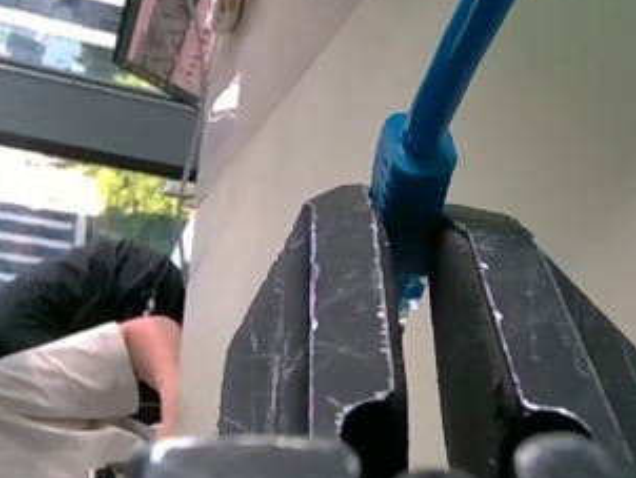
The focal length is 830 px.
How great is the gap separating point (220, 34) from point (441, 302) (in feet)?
2.27

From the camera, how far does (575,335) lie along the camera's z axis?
0.07 meters

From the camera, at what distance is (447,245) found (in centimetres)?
8.8

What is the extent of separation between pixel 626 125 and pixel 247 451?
7.82 inches

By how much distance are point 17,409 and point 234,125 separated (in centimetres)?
49.3

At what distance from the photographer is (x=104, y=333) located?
3.373 feet

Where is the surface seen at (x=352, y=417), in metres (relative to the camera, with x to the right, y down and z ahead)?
(0.003, 0.013, 0.061)

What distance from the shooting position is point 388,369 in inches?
2.51

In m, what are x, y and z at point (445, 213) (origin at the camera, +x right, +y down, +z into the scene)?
(0.014, -0.003, 0.092)

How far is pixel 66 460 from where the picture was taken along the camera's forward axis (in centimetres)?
98.6

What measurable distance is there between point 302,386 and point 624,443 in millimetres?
24

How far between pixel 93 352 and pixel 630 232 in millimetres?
885

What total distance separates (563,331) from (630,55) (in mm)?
178

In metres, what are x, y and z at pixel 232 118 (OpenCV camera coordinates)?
(-0.075, -0.107, 0.730)

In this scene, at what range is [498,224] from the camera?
0.288ft

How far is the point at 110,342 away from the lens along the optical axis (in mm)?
1022

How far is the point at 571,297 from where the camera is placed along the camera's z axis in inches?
2.96

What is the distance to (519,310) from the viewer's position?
72mm
